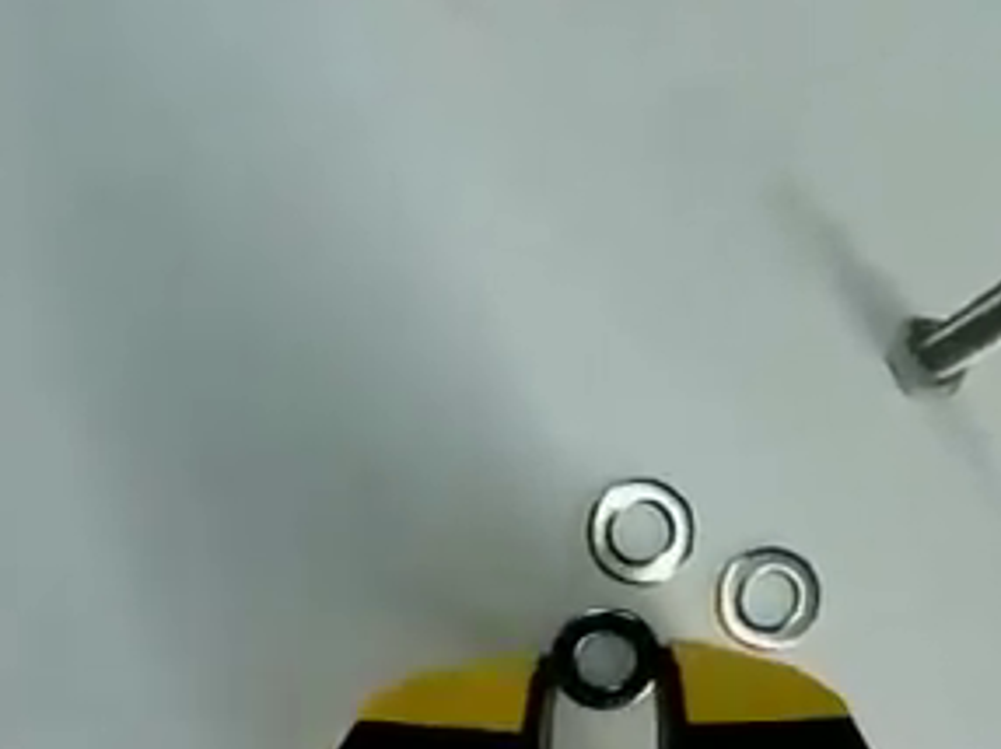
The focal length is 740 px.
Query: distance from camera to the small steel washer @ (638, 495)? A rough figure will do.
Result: Looks like 13 cm.
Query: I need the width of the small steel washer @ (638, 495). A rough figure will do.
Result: 2 cm wide.
